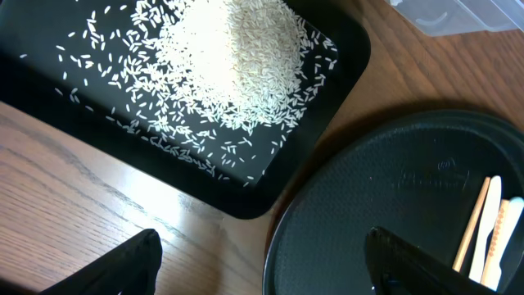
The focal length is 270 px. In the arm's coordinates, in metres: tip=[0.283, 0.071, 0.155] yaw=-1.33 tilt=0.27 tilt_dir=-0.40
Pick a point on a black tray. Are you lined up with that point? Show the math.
Black tray: at (37, 21)
Spot straight below the gripper: (234, 143)
Gap right in the image ≈ -0.150 m
Gap up in the image ≈ 0.101 m
Image right, in the arm's axes = (cos(yaw), sin(yaw)) = (cos(-1.33), sin(-1.33)) = (0.238, -0.971)
Image up, in the arm's axes = (-sin(yaw), cos(yaw)) = (0.971, 0.238)
Move = gap right * image right + gap up * image up = -0.150 * (0.238, -0.971) + 0.101 * (0.971, 0.238) = (0.062, 0.170) m
New position = tip + move = (0.283, 0.071) + (0.062, 0.170) = (0.345, 0.241) m
Length of the move = sqrt(0.062^2 + 0.170^2) = 0.181 m
Lined up (within 0.02 m)? 0.181 >= 0.02, so no
